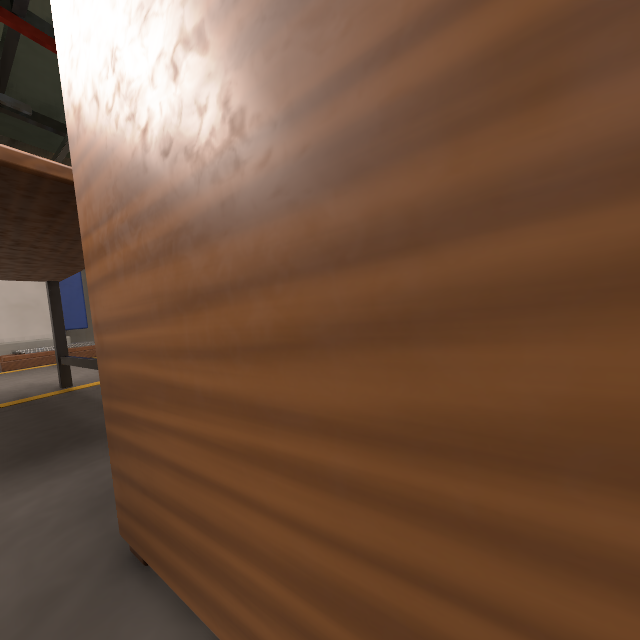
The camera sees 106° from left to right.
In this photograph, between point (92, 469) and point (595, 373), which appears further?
point (92, 469)

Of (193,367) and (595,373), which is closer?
(595,373)

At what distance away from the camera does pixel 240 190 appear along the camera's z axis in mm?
192

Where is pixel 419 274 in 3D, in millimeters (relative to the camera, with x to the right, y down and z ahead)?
(53, -24, 127)

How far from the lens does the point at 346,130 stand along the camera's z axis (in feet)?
0.465

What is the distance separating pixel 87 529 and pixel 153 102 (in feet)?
2.537

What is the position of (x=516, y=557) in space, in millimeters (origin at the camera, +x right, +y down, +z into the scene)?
(94, 114, 115)

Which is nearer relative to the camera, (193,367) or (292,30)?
(292,30)

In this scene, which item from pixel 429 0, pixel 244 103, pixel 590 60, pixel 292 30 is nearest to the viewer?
pixel 590 60

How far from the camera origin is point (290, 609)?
202 mm

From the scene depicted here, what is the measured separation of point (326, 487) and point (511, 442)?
12.1 cm

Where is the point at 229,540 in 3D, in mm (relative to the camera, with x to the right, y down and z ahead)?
(-90, 220, 240)

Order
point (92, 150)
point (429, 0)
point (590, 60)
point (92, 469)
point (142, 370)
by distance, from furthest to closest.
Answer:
1. point (92, 469)
2. point (92, 150)
3. point (142, 370)
4. point (429, 0)
5. point (590, 60)

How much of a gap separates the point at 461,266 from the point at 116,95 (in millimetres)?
430

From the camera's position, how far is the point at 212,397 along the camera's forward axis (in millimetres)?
235

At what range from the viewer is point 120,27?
0.269m

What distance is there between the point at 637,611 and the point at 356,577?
0.447 ft

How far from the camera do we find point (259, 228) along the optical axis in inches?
7.26

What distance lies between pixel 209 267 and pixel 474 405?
0.224m

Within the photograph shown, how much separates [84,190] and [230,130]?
1.113 ft

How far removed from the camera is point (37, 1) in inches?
117.99

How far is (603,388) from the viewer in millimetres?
95

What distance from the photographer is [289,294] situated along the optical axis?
0.174 m
